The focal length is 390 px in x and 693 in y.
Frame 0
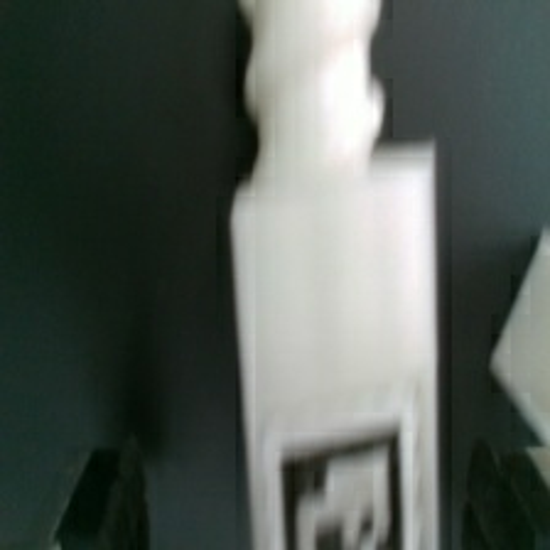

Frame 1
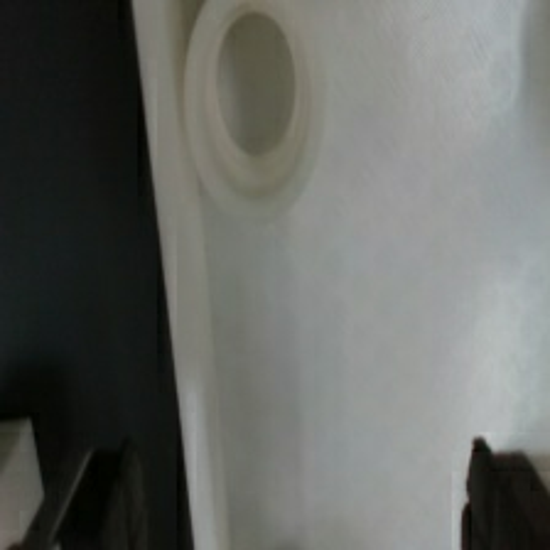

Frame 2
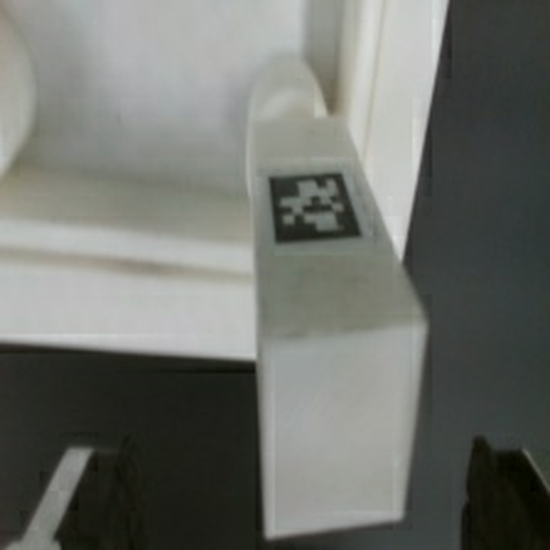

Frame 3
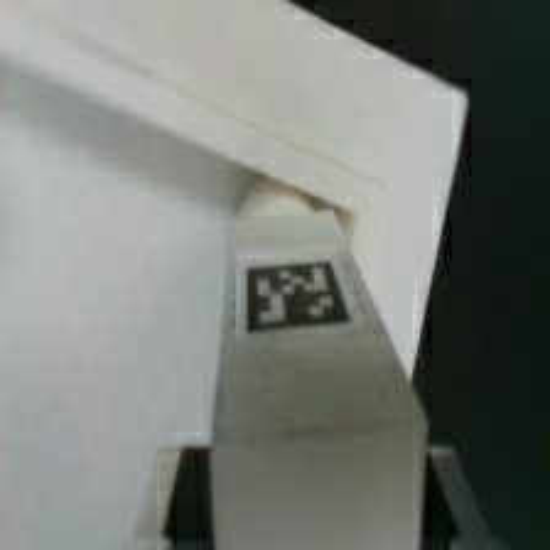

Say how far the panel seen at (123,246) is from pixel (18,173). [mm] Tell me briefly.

The panel seen at (123,246) and pixel (18,173) are 38 mm apart.

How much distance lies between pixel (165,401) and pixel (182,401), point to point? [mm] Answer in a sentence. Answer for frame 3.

In the real scene, pixel (165,401) and pixel (182,401) are separated by 7 mm, point to point.

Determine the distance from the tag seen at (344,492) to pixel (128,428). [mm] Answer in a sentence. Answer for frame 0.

The estimated distance from pixel (128,428) to the tag seen at (344,492) is 52 mm.

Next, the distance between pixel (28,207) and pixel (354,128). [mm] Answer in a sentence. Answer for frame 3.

The vector from pixel (28,207) to pixel (354,128) has a length of 115 mm.

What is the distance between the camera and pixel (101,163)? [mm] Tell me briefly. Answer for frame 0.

Measured from the camera, pixel (101,163) is 83 mm away.

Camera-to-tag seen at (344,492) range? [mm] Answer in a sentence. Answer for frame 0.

The picture puts the tag seen at (344,492) at a depth of 62 mm.

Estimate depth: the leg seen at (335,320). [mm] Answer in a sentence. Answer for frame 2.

The scene depth at the leg seen at (335,320) is 68 mm.

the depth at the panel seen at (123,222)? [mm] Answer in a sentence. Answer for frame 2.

The panel seen at (123,222) has a depth from the camera of 148 mm.

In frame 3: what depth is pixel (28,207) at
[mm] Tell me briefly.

The camera is separated from pixel (28,207) by 139 mm.

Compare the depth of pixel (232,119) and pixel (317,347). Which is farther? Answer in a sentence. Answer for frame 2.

Between pixel (232,119) and pixel (317,347), the greater distance from the camera belongs to pixel (232,119).

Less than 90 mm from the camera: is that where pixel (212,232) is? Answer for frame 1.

no

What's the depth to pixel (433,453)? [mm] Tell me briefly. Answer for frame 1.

Pixel (433,453) lies at roughly 148 mm from the camera.

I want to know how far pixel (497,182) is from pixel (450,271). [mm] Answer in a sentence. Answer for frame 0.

A string stretched from pixel (497,182) to pixel (450,271) would measure 16 mm.

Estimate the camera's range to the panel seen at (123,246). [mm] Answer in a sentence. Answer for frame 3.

The panel seen at (123,246) appears at a camera distance of 144 mm.

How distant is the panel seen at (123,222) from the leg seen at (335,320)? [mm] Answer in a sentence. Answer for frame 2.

Measured in 3D, the distance from the leg seen at (335,320) to the panel seen at (123,222) is 107 mm.

